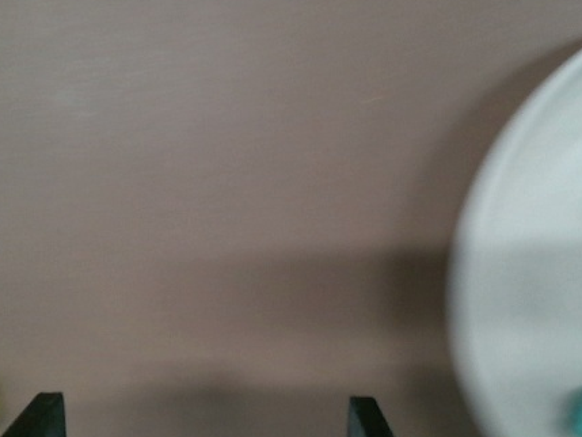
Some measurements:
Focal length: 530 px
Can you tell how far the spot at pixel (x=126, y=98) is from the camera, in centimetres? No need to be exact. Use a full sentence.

The spot at pixel (x=126, y=98) sits 20 cm from the camera.

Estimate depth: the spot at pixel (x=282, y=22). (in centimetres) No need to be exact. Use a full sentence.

From the viewpoint of this photo, the spot at pixel (x=282, y=22) is 20 cm away.

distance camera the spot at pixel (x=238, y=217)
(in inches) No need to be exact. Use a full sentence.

From where the picture was taken, the spot at pixel (x=238, y=217) is about 8 in away.

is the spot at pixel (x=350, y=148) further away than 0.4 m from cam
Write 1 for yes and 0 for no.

0

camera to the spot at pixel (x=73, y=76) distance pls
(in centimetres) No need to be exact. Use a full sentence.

In camera coordinates, the spot at pixel (x=73, y=76) has a depth of 20 cm.

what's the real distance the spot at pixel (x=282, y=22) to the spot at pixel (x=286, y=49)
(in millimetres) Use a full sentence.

Taking depth into account, the spot at pixel (x=282, y=22) and the spot at pixel (x=286, y=49) are 10 mm apart.

